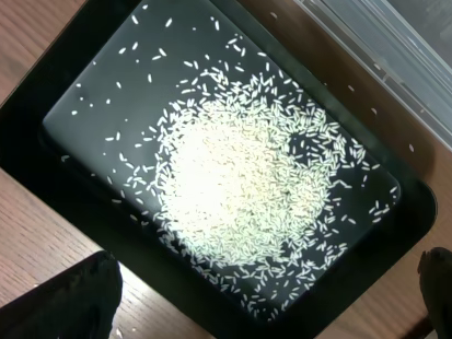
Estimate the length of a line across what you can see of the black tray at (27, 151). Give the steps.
Actual span ≈ 27.9 cm
Edges: (63, 31), (348, 304)
Span in the image = √((348 - 63)² + (304 - 31)²) = 395 px
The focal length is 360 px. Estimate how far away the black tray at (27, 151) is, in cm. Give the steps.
Depth = focal length × actual span / span in the image = 360 × 27.9 / 395 = 25.4 cm
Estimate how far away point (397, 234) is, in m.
0.276
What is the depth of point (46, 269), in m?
0.296
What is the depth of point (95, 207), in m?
0.276
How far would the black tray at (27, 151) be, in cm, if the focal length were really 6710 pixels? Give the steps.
Depth = focal length × actual span / span in the image = 6710 × 27.9 / 395 = 473.9 cm
